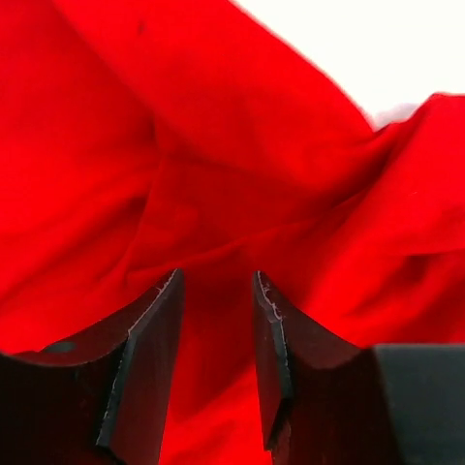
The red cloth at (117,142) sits 3 in from the gripper's fingertips.
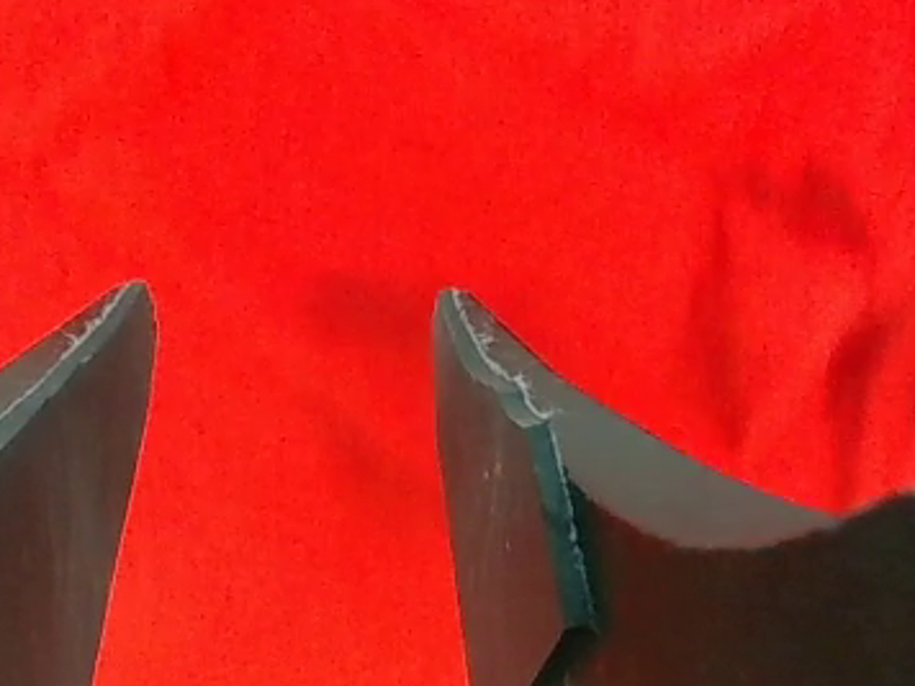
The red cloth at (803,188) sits 4 in from the gripper's fingertips.
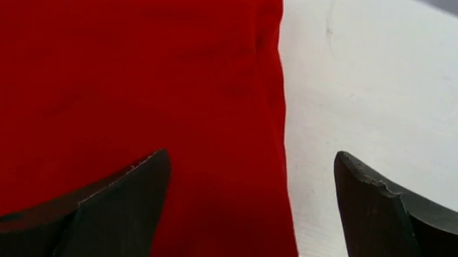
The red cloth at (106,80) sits 4 in from the gripper's fingertips.
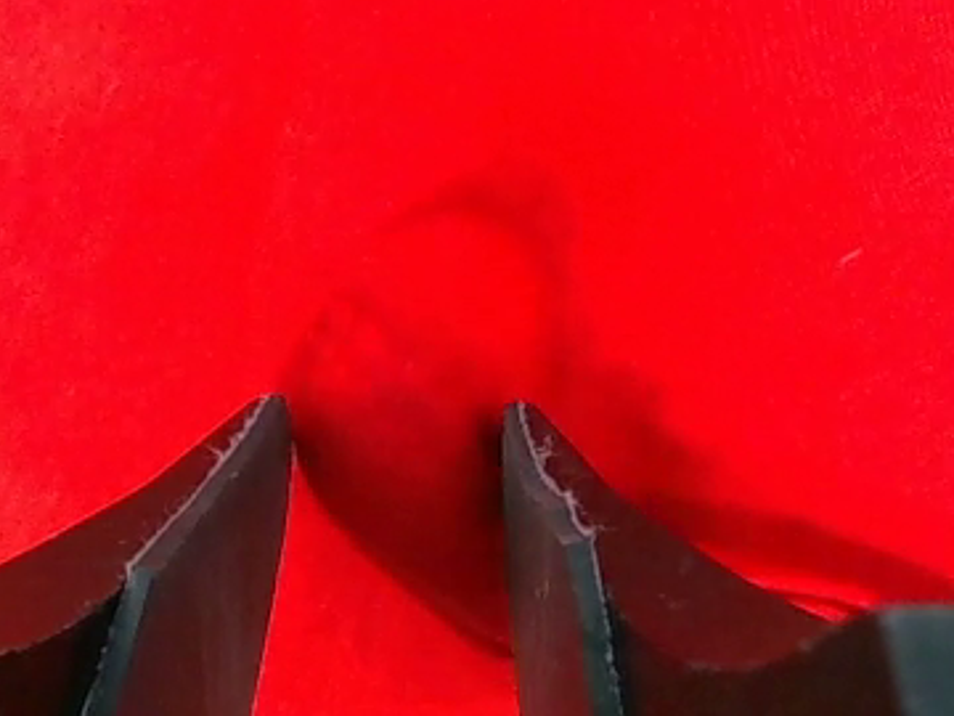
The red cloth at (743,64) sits 3 in from the gripper's fingertips.
